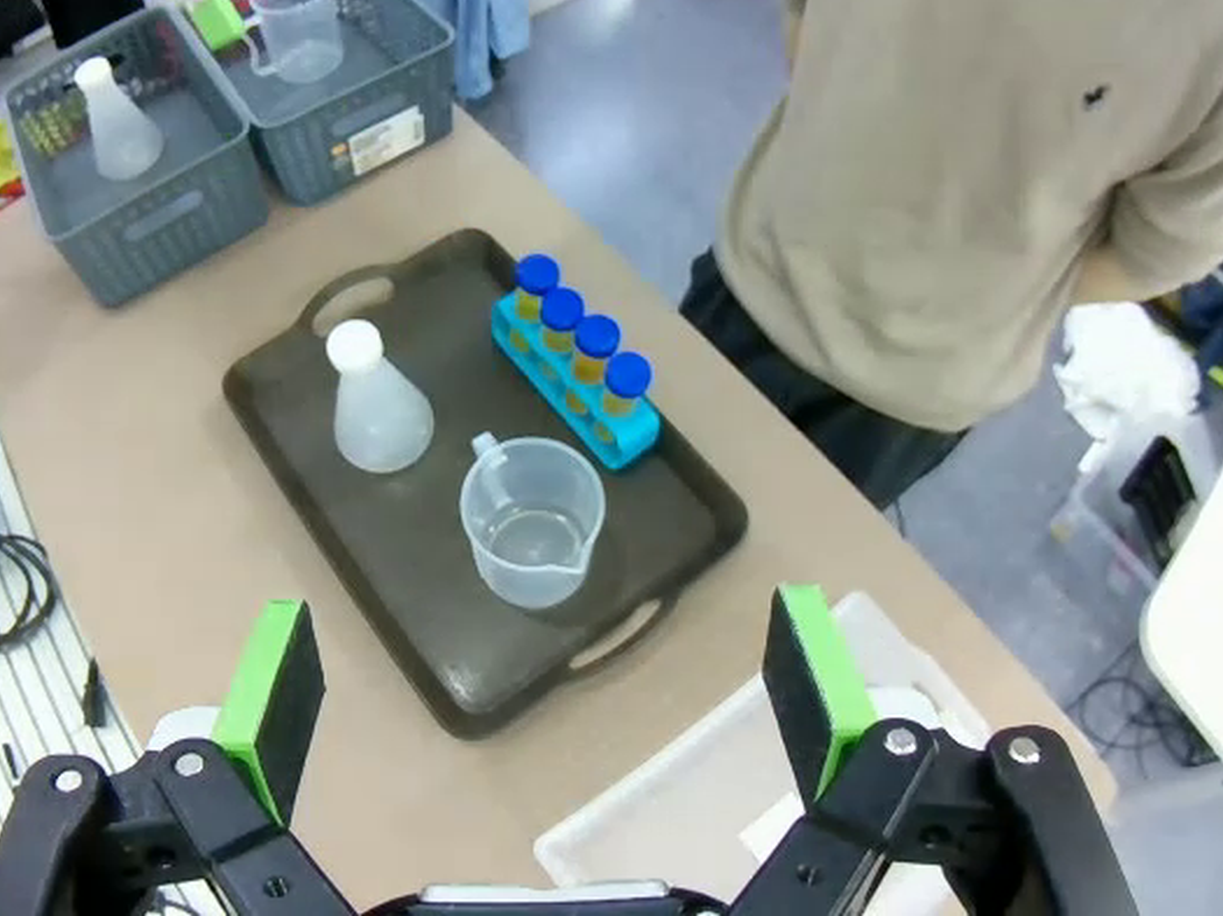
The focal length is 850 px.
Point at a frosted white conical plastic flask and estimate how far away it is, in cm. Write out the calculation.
Location: (380, 420)
Endpoints: (336, 399), (419, 391)
Apparent size = sqrt((419 - 336)^2 + (399 - 391)^2) = 83 px
Actual size: about 6.6 cm
Depth = focal length * actual size / apparent size = 850 * 6.6 / 83 = 67.6 cm
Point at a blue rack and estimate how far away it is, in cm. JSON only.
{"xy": [618, 439], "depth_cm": 64.6}
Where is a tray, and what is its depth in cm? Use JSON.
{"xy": [478, 658], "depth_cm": 61.1}
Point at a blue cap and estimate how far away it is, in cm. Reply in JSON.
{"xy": [536, 276], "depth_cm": 65.1}
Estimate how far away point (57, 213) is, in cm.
80.6
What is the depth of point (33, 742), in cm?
68.8
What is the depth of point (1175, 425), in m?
1.57
